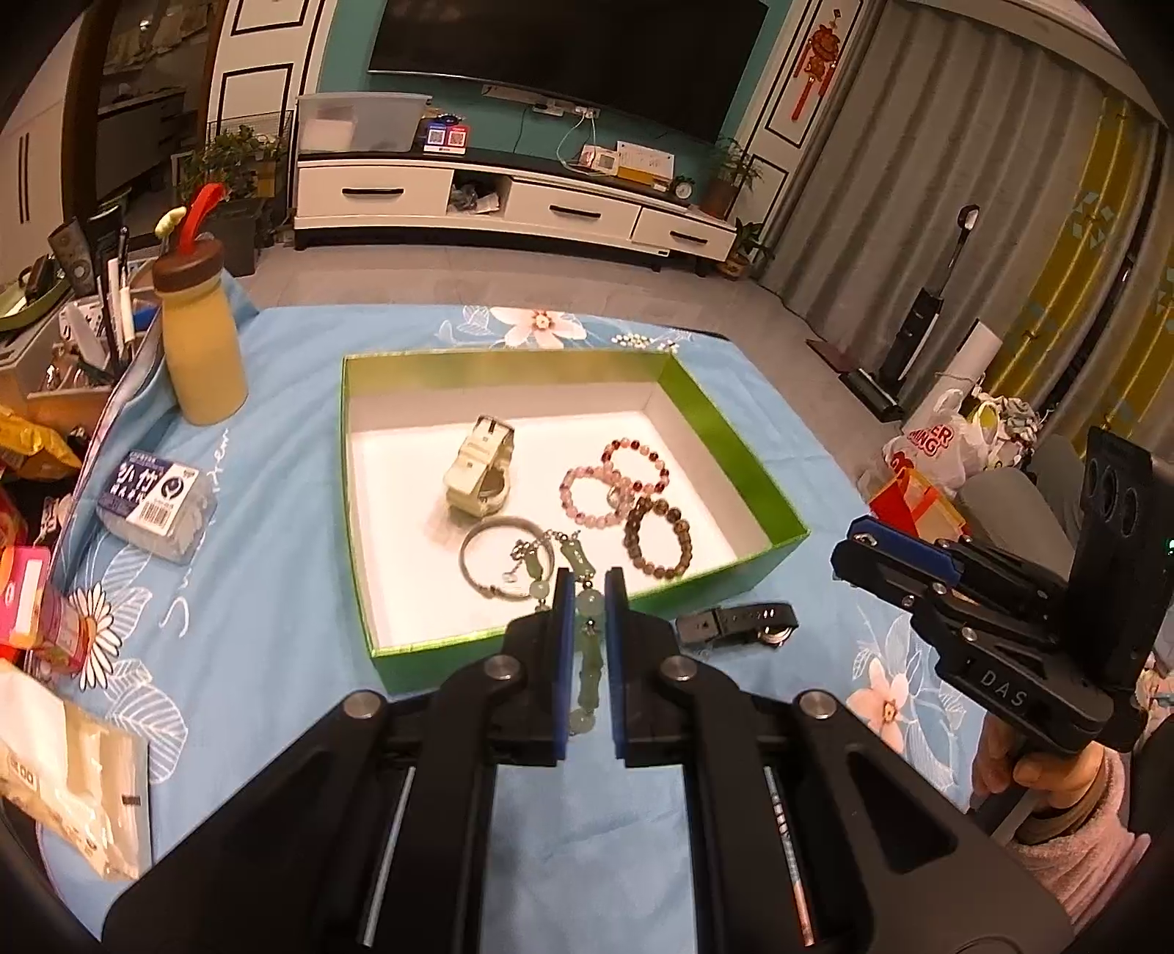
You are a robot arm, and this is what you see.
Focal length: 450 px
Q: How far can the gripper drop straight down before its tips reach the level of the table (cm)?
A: The tips are 13.8 centimeters up.
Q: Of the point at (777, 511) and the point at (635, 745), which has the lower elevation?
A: It's the point at (777, 511).
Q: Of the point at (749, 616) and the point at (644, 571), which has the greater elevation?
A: The point at (749, 616) is higher.
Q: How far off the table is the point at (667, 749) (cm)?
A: Its height is 17.8 centimeters.
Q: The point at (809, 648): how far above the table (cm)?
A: Its height is 0.0 centimeters.
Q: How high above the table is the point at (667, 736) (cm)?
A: Its height is 18.0 centimeters.
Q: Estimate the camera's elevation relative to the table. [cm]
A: It's 25.1 centimeters up.
